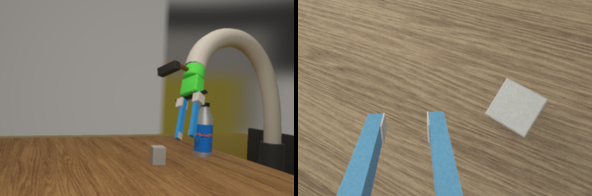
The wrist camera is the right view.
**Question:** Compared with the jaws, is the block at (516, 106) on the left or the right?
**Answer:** Right, I think.

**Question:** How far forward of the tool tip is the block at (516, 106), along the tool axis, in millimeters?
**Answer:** The block at (516, 106) is 11mm ahead.

